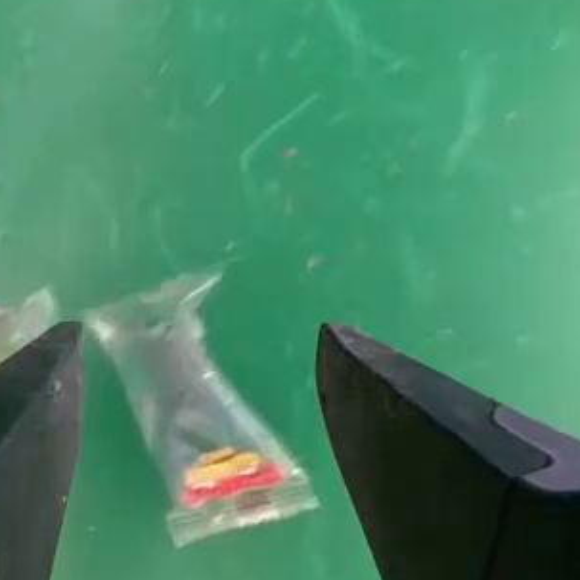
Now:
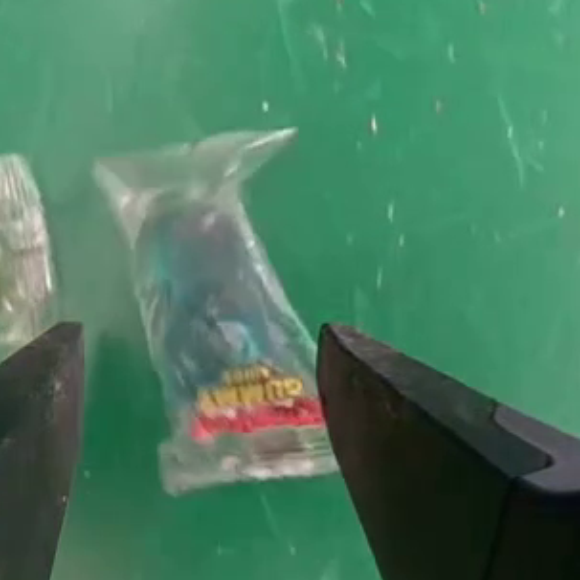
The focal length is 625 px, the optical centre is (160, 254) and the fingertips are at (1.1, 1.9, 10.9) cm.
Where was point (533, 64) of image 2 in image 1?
[430, 214]
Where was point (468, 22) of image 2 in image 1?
[383, 180]
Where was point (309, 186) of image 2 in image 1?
[258, 310]
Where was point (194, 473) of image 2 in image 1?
[191, 530]
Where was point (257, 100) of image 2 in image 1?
[225, 241]
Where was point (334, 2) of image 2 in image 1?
[283, 162]
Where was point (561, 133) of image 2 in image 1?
[449, 267]
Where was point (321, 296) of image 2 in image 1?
[267, 394]
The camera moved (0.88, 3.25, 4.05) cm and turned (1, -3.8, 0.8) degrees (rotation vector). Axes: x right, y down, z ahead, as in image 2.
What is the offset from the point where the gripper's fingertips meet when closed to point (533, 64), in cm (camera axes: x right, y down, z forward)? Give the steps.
Match in image 1: (430, 214)
Lens distortion: small
Without the rotation = (430, 214) rotated by (-1, 3.8, -0.8) degrees = (480, 220)
Disparity in y = 220 − 64 = 156 px
Pixels from centre = 220 − 254 = -34 px
Depth = (focal length × move down − pixels from centre × move ahead) ÷ disparity = (625 × 3.25 − (-34) × 4.05) ÷ 156 = (2031.25 − (-137.7)) ÷ 156 = 2168.95 ÷ 156 = 13.9 cm
Right of the camera = (x − centre x) × depth ÷ focal length = (533 − 160) × 13.9 ÷ 625 = 8.3 cm
Down from the camera = (y − centre y) × depth ÷ focal length = (64 − 254) × 13.9 ÷ 625 = -4.2 cm
Offset = (right, down, depth) − fingertips = (8.3, -4.2, 13.9) − (1.1, 1.9, 10.9) = (7.2, -6.1, 3.0) cm
Between the fingers? no
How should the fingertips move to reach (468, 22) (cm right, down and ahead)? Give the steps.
Match in image 1: (383, 180)
Lens distortion: small
Without the rotation = (383, 180) rotated by (-1, 3.8, -0.8) degrees = (429, 186)
Disparity in y = 186 − 22 = 164 px
Pixels from centre = 186 − 254 = -68 px
Depth = (focal length × move down − pixels from centre × move ahead) ÷ disparity = (625 × 3.25 − (-68) × 4.05) ÷ 164 = (2031.25 − (-275.4)) ÷ 164 = 2306.65 ÷ 164 = 14.1 cm
Right of the camera = (x − centre x) × depth ÷ focal length = (468 − 160) × 14.1 ÷ 625 = 6.9 cm
Down from the camera = (y − centre y) × depth ÷ focal length = (22 − 254) × 14.1 ÷ 625 = -5.2 cm
Offset = (right, down, depth) − fingertips = (6.9, -5.2, 14.1) − (1.1, 1.9, 10.9) = (5.8, -7.1, 3.2) cm
Between the fingers? no
